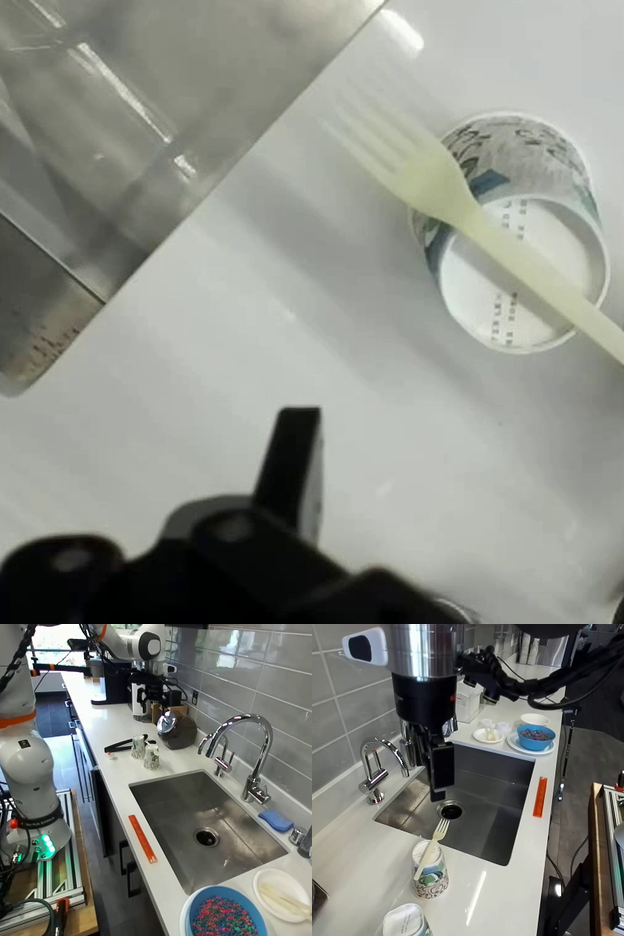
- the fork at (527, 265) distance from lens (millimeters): 315
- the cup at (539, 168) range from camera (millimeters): 338
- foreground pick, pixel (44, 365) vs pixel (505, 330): pixel (505, 330)
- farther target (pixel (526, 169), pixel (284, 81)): pixel (284, 81)
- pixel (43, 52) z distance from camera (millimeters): 496
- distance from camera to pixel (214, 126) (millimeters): 473
